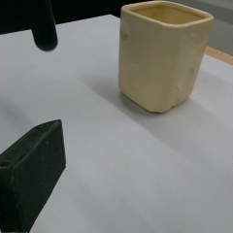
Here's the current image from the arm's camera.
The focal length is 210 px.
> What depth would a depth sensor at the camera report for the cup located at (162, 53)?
20 centimetres
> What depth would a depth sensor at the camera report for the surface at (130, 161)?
21 centimetres
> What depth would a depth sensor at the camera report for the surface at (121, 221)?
16 centimetres
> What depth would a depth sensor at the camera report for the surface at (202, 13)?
22 centimetres
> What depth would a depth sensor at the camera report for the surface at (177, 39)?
19 centimetres
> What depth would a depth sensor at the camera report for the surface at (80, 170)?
20 centimetres
